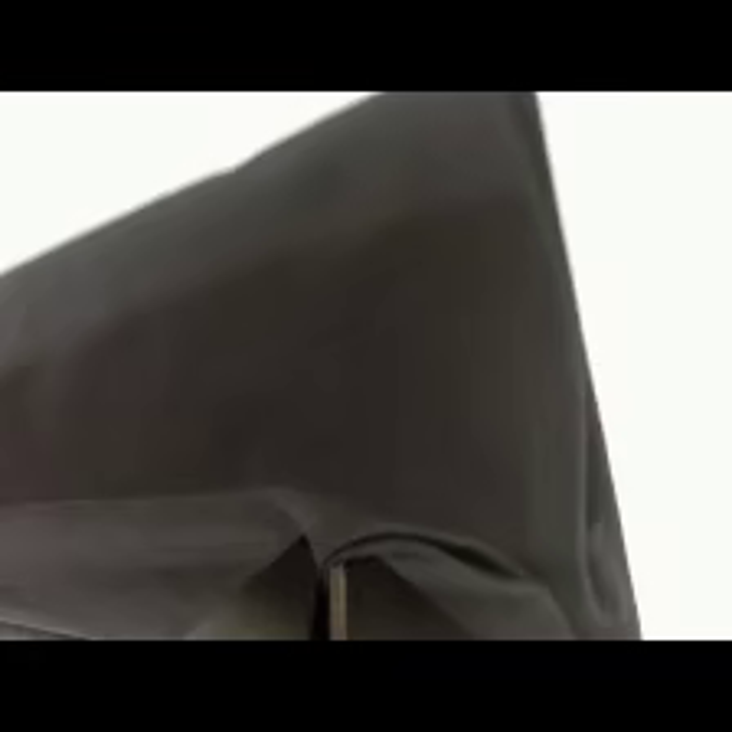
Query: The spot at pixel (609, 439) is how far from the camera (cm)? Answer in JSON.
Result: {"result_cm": 21.8}
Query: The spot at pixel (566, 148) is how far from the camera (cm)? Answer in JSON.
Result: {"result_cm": 20.2}
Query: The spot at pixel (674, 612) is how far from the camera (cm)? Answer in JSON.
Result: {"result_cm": 22.0}
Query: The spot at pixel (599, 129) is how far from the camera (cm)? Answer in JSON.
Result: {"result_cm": 19.5}
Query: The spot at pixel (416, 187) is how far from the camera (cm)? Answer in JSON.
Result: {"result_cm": 22.1}
